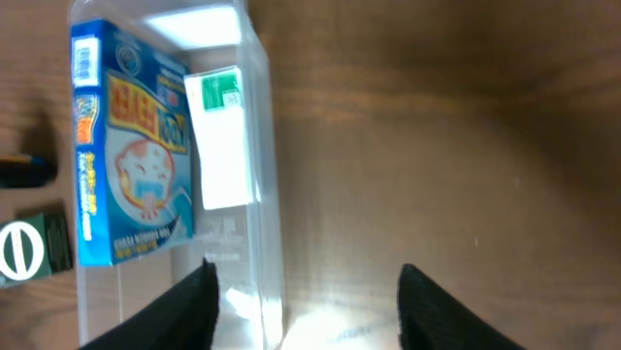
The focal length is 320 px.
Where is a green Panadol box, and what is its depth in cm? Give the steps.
Location: (35, 251)
Endpoints: (24, 219), (38, 277)
Size in pixels = sqrt((38 - 24)^2 + (277 - 219)^2) = 60 px
Actual size: about 6.0 cm
Distance from the camera = focal length * actual size / size in pixels = 320 * 6.0 / 60 = 32.0 cm
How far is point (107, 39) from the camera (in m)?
0.222
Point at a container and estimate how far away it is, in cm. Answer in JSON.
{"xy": [201, 30], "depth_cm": 28.1}
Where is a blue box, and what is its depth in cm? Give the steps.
Location: (132, 129)
Endpoints: (128, 33), (136, 256)
Size in pixels = sqrt((136 - 128)^2 + (256 - 33)^2) = 223 px
Actual size: about 17.0 cm
Distance from the camera = focal length * actual size / size in pixels = 320 * 17.0 / 223 = 24.4 cm
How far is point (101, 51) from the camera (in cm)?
21.7
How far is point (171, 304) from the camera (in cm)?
6.7
